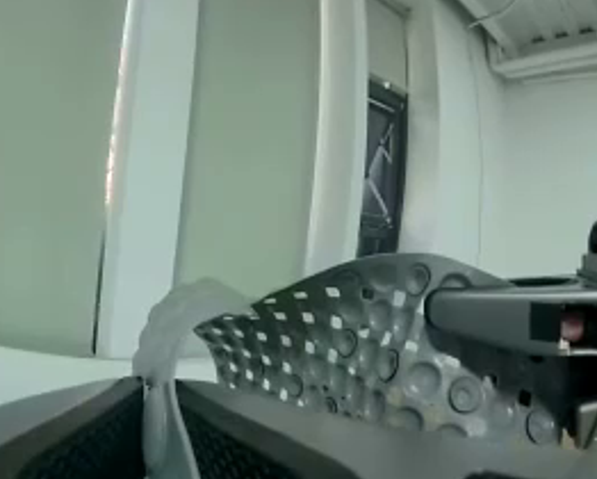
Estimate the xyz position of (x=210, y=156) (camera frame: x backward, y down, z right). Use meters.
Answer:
(-1.344, -0.339, -0.339)

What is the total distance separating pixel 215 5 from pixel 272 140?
649mm

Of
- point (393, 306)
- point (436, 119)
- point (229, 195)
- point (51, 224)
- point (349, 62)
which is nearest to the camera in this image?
point (393, 306)

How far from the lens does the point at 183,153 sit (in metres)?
1.11

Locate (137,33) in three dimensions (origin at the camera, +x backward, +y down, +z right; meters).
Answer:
(-0.966, -0.721, -0.495)

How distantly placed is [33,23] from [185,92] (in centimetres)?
60.7

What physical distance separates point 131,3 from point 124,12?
4.9 centimetres

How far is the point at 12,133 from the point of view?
0.80m

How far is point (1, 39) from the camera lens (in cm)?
71.8

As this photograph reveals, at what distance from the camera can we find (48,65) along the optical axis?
853mm

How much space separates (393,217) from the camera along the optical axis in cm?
244.7

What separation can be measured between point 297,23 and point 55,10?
1.16 metres

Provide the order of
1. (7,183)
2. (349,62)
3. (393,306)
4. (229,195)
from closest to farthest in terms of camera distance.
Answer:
(393,306) < (7,183) < (229,195) < (349,62)

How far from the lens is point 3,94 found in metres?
0.76

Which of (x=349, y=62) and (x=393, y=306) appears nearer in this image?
(x=393, y=306)

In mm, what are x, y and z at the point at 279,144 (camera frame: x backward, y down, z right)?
(-1587, -433, -74)

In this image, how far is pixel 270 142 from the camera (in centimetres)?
155.1

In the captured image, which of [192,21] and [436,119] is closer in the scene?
[192,21]

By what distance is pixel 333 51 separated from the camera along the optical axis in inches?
67.14

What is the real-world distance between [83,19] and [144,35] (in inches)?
10.25

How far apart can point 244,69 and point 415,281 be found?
1435 mm

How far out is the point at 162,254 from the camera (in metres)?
1.11

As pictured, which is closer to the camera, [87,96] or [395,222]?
[87,96]
